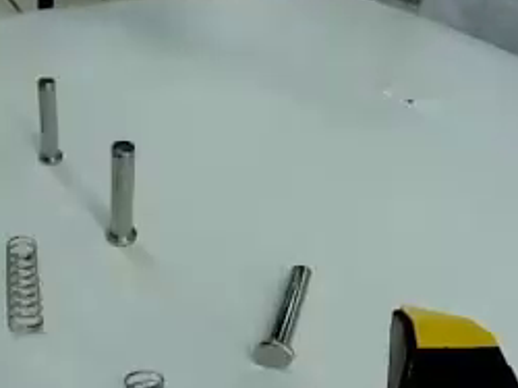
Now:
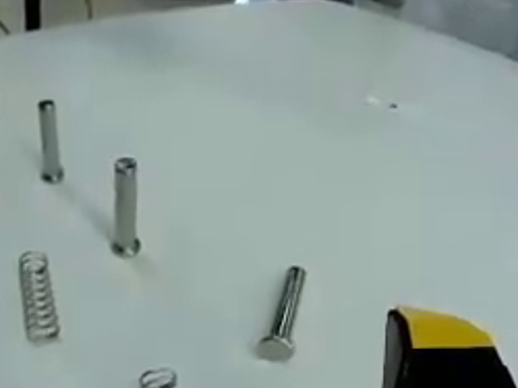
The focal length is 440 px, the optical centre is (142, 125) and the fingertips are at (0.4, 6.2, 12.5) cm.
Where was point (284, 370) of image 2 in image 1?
[283, 376]
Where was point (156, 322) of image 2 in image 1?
[146, 317]
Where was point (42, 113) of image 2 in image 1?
[42, 91]
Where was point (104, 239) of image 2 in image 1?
[99, 226]
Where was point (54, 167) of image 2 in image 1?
[53, 148]
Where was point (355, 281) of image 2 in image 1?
[359, 280]
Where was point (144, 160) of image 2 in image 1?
[141, 145]
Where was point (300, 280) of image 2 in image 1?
[305, 280]
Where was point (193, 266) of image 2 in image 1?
[190, 258]
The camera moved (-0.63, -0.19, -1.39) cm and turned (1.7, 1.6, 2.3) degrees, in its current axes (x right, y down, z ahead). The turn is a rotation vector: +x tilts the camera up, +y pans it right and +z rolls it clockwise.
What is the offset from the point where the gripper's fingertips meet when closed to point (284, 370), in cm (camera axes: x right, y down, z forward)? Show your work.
Match in image 1: (283, 376)
Lens distortion: large, but it has little effect on this depth
With the camera's turn undone = (283, 376) rotated by (-1.7, -1.6, -2.3) degrees = (282, 386)
Parallax in y = 386 - 370 = 16 px
Pixels from centre = 386 - 125 = 261 px
Depth = (focal length · move down - pixels from centre · move ahead) / parallax = (440 · (-0.19) - 261 · (-1.39)) / 16 = (-83.6 - (-362.79)) / 16 = 279.19 / 16 = 17.4 cm
Right of the camera ≈ 6.6 cm
Down from the camera ≈ 11.4 cm
Offset = (right, down, depth) - fingertips = (6.6, 11.4, 17.4) - (0.4, 6.2, 12.5) = (6.2, 5.2, 4.9) cm
Between the fingers? no
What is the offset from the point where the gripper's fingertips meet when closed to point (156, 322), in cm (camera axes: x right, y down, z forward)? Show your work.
Match in image 1: (146, 317)
Lens distortion: large, but it has little effect on this depth
With the camera's turn undone = (146, 317) rotated by (-1.7, -1.6, -2.3) degrees = (142, 333)
Parallax in x = 142 - 156 = -14 px
Pixels from centre = 142 - 142 = 0 px
Depth = (focal length · move right - pixels from centre · move ahead) / parallax = (440 · (-0.63) - 0 · (-1.39)) / (-14) = (-277.2 - 0) / (-14) = -277.2 / (-14) = 19.8 cm
Right of the camera ≈ 0.7 cm
Down from the camera ≈ 9.5 cm
Offset = (right, down, depth) - fingertips = (0.7, 9.5, 19.8) - (0.4, 6.2, 12.5) = (0.3, 3.3, 7.3) cm
Between the fingers? no
